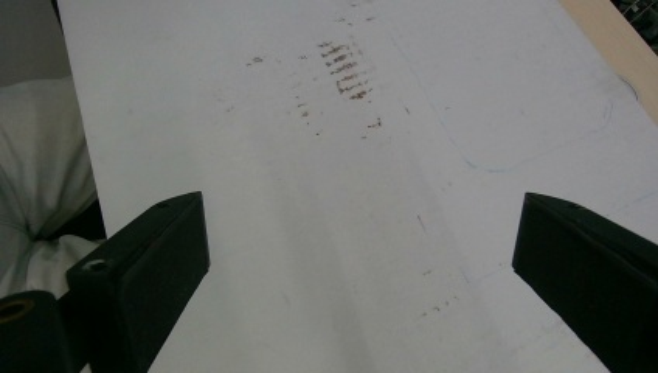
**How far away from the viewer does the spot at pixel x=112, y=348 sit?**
Roughly 2.4 inches from the viewpoint.

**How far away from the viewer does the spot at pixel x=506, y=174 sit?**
Roughly 11.8 inches from the viewpoint.

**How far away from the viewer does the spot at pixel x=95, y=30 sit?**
Roughly 12.8 inches from the viewpoint.

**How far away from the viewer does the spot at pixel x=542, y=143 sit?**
Roughly 12.3 inches from the viewpoint.

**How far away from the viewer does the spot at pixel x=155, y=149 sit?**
Roughly 11.3 inches from the viewpoint.

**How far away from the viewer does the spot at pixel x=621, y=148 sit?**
Roughly 12.5 inches from the viewpoint.

